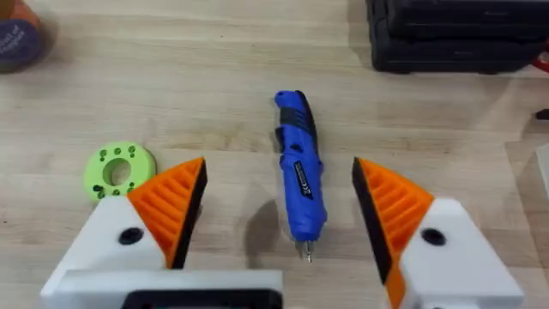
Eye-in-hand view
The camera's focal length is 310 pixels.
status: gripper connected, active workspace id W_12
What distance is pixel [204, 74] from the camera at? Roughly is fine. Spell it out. four hundred eighty-two millimetres
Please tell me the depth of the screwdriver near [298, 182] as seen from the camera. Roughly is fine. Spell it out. three hundred eighty-five millimetres
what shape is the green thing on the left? round with a center hole
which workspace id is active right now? the active workspace id is W_12.
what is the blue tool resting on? a wooden tabletop
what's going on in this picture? a gripper with two fingers is over a light wooden table that has a blue tool, a green ring-shaped piece and a few other items on it.
